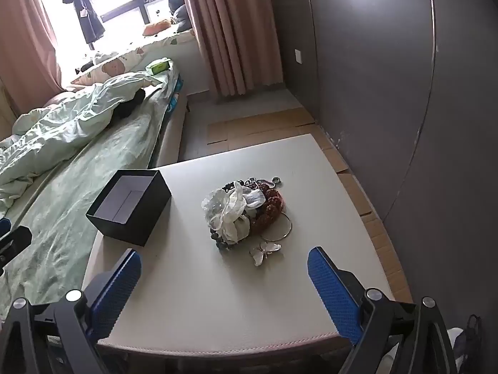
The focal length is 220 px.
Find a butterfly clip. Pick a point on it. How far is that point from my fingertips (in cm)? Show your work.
Where the fingertips would meet: at (225, 250), depth ≈ 12.9 cm
Butterfly clip: at (259, 253), depth ≈ 27.8 cm
Ahead = object depth − fingertip depth = 27.8 − 12.9 = 14.9 cm
Right of the fingertips ≈ 4.6 cm
Down from the fingertips ≈ 4.6 cm
Total distance = √(ahead² + right² + down²) = √(14.9² + 4.6² + 4.6²) = 16.3 cm
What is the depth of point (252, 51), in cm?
143.9
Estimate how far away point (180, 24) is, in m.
1.41
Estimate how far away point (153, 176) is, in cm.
38.4
